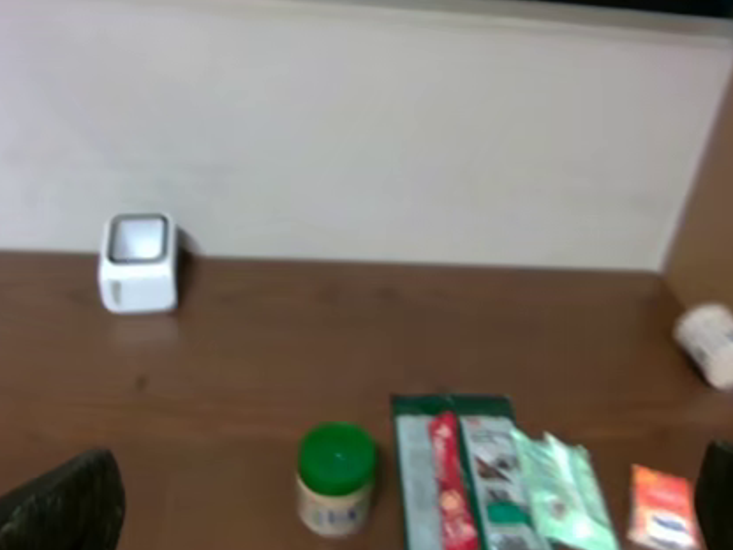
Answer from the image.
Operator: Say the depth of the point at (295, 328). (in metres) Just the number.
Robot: 0.754
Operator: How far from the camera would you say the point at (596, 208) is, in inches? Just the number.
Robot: 33.8
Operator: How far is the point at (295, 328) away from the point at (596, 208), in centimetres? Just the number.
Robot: 48.8
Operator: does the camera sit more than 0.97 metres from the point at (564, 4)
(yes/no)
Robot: no
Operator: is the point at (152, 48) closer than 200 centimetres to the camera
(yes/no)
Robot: yes
